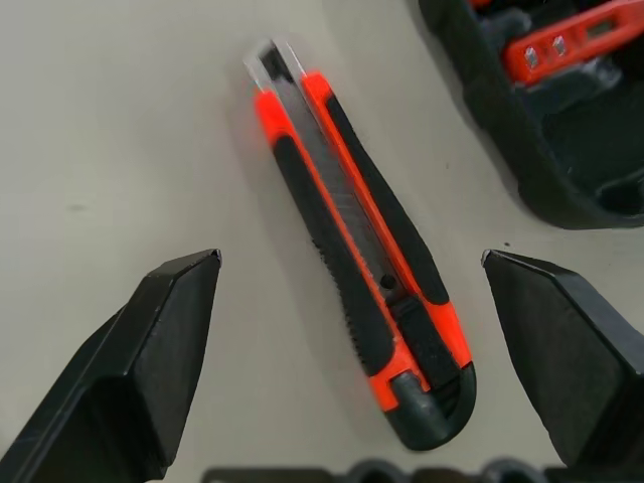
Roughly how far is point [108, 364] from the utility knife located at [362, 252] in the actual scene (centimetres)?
9.7
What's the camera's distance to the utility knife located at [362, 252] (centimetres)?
14.2
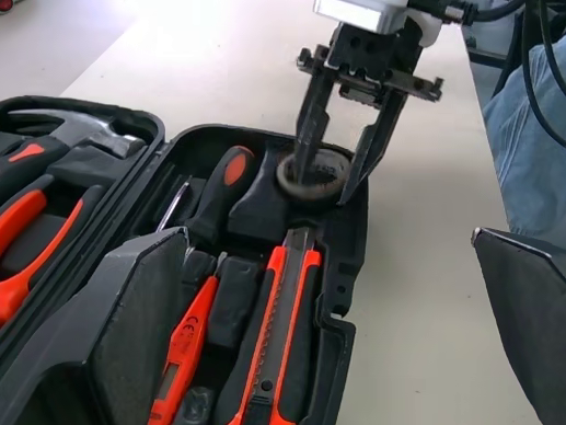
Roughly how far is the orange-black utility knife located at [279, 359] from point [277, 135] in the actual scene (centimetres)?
16.9
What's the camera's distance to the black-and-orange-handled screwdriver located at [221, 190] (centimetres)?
27.4
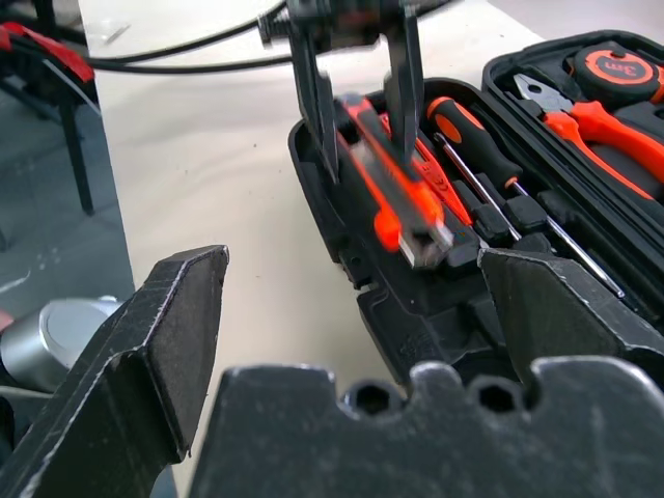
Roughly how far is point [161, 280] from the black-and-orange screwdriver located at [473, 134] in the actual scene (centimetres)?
23.8
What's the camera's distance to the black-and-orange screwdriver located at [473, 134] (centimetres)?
26.2
